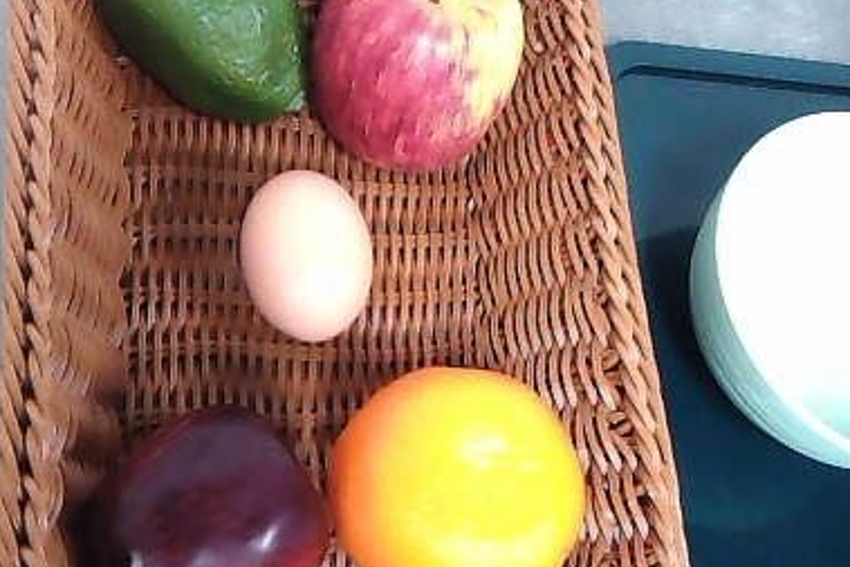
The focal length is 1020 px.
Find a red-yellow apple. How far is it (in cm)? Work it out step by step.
Position in the image: (418, 41)
Edge pixels: (318, 15), (510, 91)
Span in the image = √((510 − 318)² + (91 − 15)²) = 206 px
Actual span ≈ 6.9 cm
Distance from the camera = focal length × actual span ÷ span in the image = 1020 × 6.9 ÷ 206 = 34.2 cm
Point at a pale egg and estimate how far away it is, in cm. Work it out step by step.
Position in the image: (303, 231)
Edge pixels: (306, 171), (306, 339)
Span in the image = 339 − 171 = 168 px
Actual span ≈ 5.7 cm
Distance from the camera = focal length × actual span ÷ span in the image = 1020 × 5.7 ÷ 168 = 34.6 cm
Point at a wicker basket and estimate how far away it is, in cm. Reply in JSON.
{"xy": [507, 249], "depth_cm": 37.3}
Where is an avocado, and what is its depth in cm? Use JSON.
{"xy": [193, 3], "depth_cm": 32.7}
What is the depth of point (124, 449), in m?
0.328
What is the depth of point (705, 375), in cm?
40.5
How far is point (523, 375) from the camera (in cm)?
36.0
